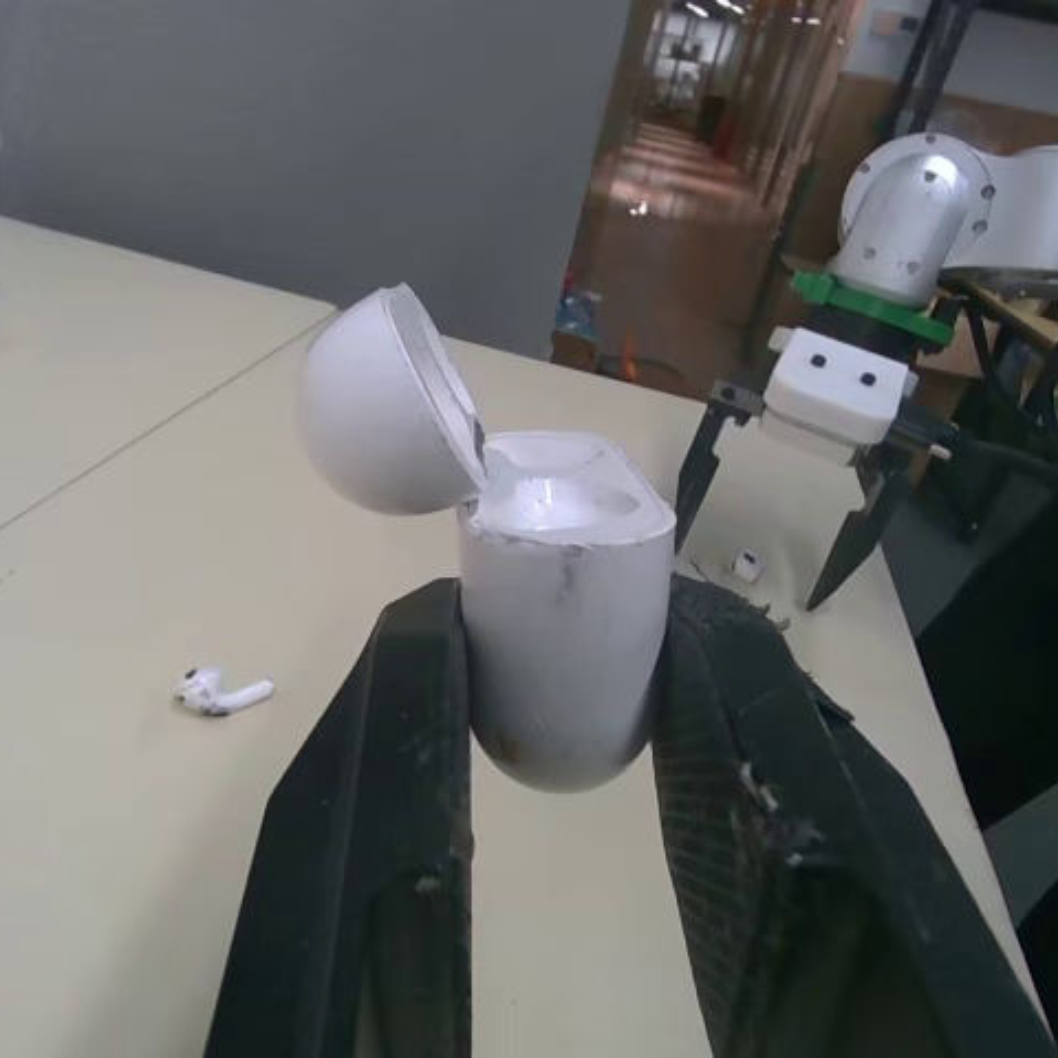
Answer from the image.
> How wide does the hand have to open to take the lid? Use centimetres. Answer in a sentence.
It's about 1.6 cm across.
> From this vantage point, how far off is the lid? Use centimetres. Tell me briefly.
7.5 cm, roughly.
